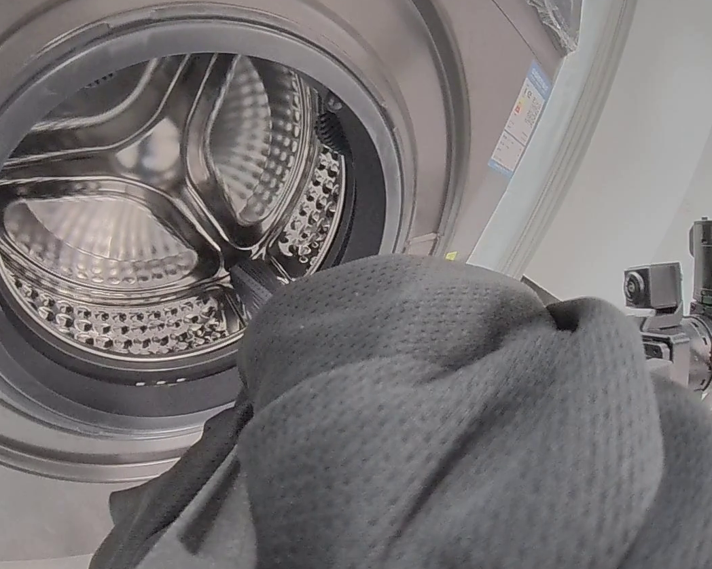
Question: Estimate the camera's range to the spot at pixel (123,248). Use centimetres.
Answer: About 44 cm from the camera.

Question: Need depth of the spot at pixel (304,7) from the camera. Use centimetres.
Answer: The camera is 15 cm from the spot at pixel (304,7).

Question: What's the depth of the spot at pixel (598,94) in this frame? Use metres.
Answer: The depth is 1.65 m.

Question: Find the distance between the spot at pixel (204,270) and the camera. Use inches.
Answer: Its depth is about 22 in.

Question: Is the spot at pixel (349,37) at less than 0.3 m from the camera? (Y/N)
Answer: Y

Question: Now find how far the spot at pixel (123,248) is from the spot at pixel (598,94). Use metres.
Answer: Roughly 2.35 m.

